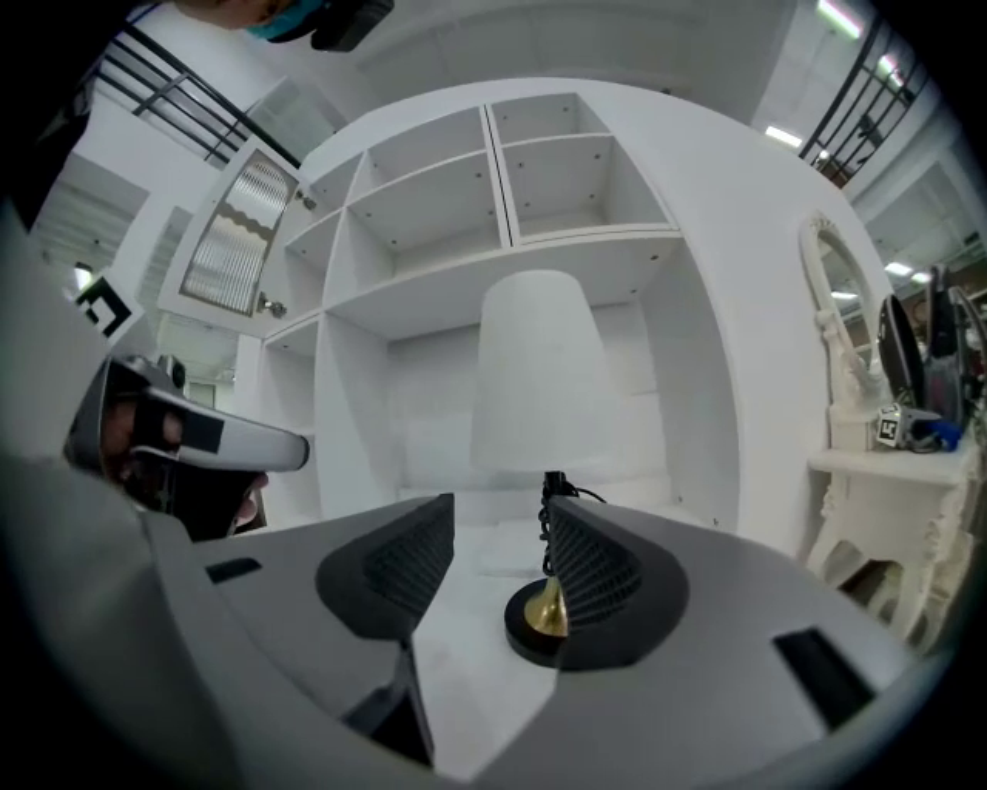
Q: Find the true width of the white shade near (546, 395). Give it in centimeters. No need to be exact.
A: 12 centimeters or so.
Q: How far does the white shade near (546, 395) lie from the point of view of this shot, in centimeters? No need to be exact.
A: Maybe 18 centimeters.
